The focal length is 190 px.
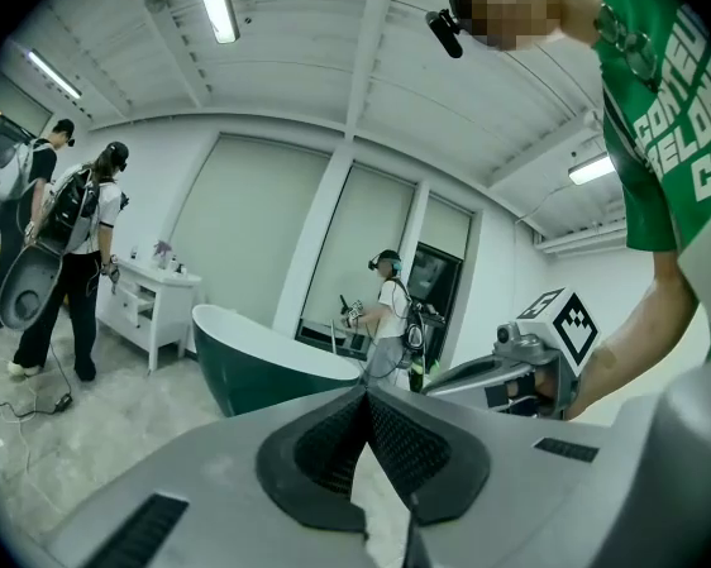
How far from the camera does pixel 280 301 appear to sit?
1.698 meters

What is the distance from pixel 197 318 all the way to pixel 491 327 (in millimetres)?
2757

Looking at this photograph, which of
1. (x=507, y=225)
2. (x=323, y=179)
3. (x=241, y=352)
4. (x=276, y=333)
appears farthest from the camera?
(x=507, y=225)

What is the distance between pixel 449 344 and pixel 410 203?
170.1 centimetres

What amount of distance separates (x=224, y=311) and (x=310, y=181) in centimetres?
158.9

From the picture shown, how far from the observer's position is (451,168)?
1.813 m

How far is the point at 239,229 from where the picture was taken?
1839mm

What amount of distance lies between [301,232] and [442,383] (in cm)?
180.9

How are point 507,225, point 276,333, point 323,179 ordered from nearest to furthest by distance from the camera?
point 276,333 → point 323,179 → point 507,225

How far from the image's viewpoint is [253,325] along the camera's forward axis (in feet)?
5.012

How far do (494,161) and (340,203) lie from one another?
1767 millimetres

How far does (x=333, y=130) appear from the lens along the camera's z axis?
1.844 m

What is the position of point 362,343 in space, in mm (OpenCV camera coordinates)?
(73, 632, 1970)

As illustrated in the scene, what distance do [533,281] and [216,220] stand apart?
402.0cm

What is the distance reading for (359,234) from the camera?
2027 mm

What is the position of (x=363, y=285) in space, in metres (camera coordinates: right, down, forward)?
(0.086, 0.013, 1.994)

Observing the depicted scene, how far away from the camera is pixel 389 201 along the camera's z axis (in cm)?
209.4

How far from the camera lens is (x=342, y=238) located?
2.002 m

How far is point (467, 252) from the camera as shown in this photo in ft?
7.077

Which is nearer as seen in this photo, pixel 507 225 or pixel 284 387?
pixel 284 387

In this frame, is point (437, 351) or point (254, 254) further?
point (437, 351)

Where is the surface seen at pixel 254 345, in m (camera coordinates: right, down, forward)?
(-0.845, 0.512, 1.456)

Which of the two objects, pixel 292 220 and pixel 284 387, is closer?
pixel 284 387
